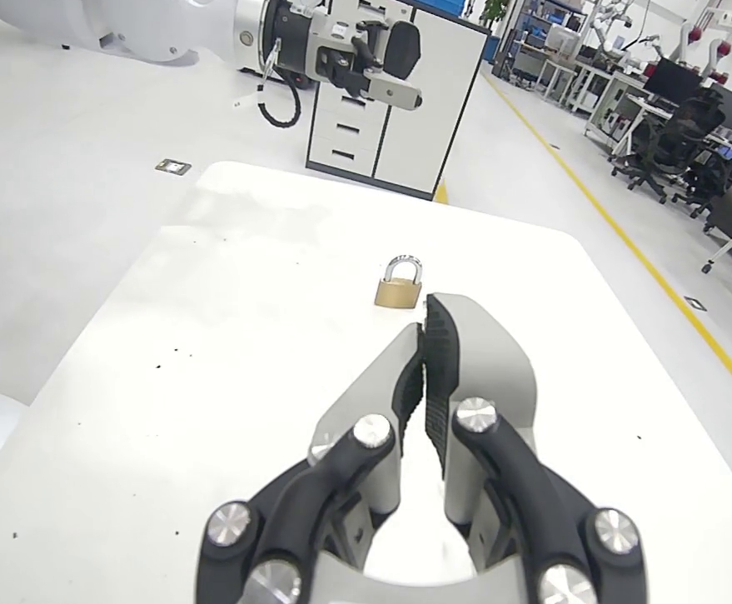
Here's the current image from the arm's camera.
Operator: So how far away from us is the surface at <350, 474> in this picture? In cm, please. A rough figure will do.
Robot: 8
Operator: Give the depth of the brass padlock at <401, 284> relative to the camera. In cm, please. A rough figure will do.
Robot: 42
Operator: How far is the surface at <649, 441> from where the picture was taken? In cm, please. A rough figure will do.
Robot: 34
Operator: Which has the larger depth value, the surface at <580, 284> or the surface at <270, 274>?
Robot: surface at <580, 284>
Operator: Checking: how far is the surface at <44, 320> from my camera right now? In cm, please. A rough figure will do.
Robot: 122
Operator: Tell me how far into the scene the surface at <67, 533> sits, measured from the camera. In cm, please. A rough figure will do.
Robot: 23
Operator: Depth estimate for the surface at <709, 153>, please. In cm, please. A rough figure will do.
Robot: 359
